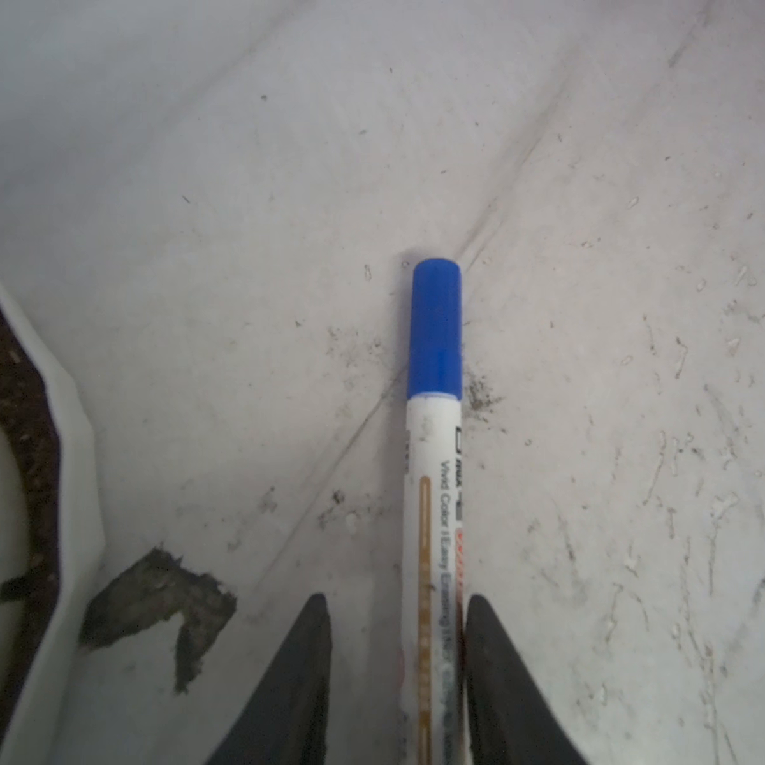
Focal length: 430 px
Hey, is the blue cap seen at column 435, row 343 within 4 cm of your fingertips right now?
No.
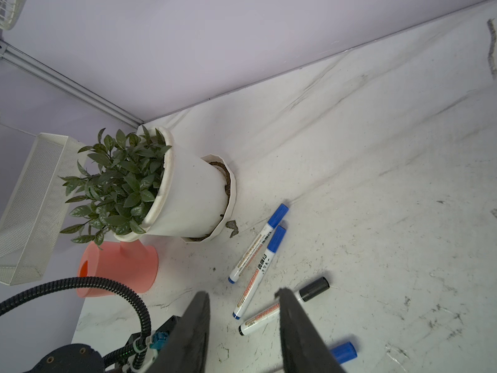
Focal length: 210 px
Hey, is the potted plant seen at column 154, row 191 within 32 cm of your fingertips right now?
Yes.
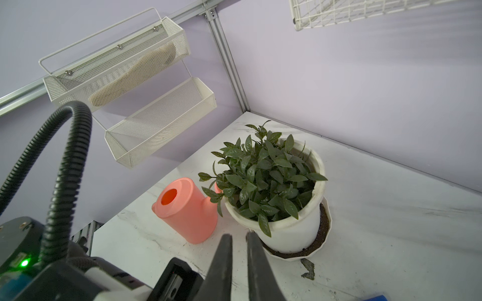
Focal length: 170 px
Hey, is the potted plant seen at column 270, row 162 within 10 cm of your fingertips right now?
No.
